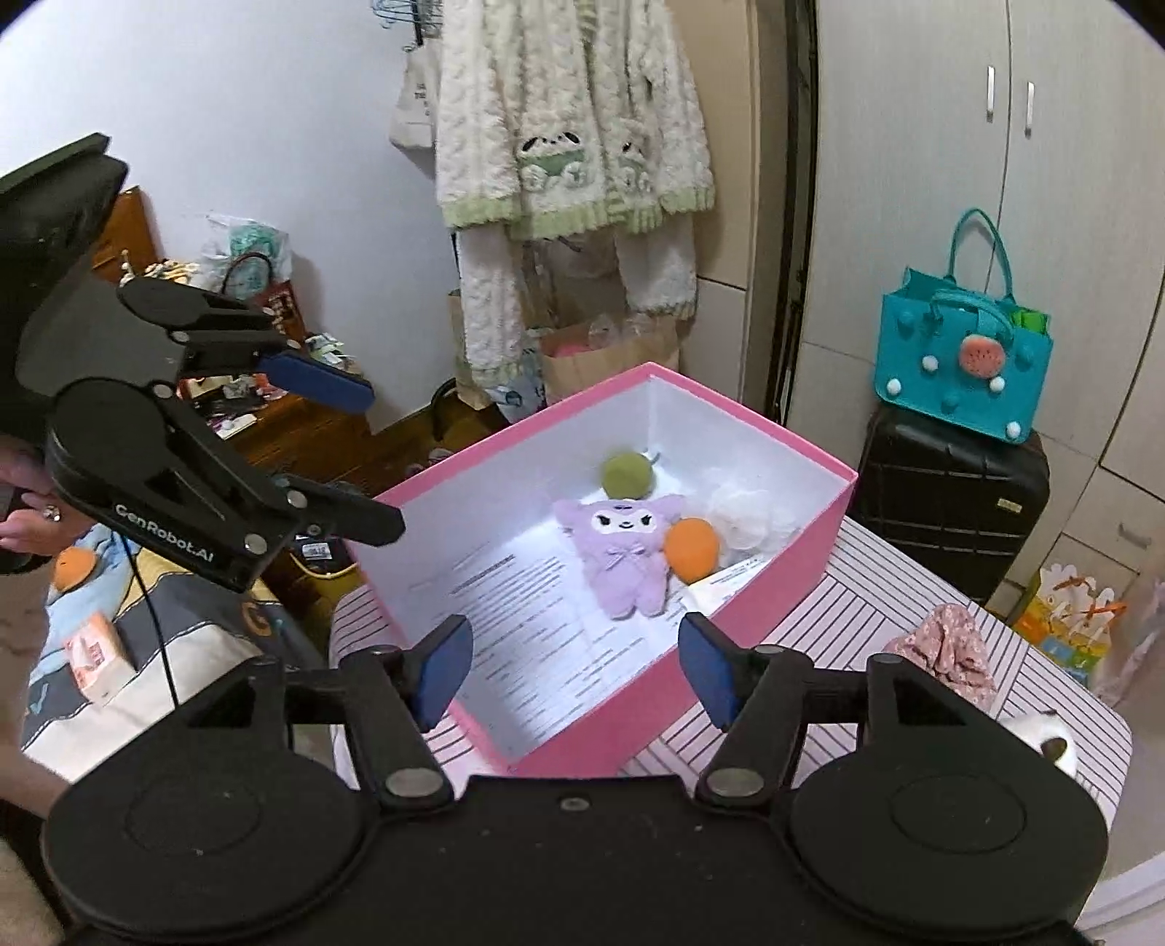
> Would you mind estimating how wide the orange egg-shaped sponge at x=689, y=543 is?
about 0.040 m
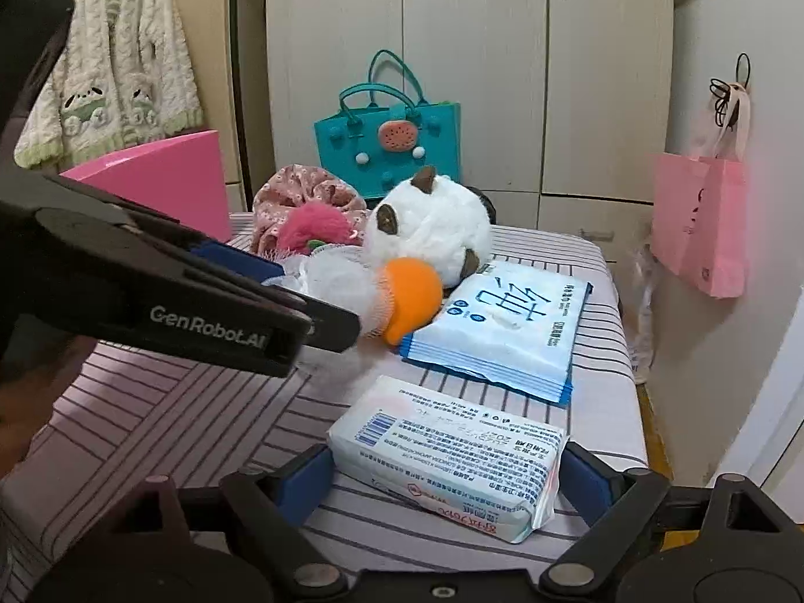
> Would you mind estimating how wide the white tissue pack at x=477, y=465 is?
about 0.039 m
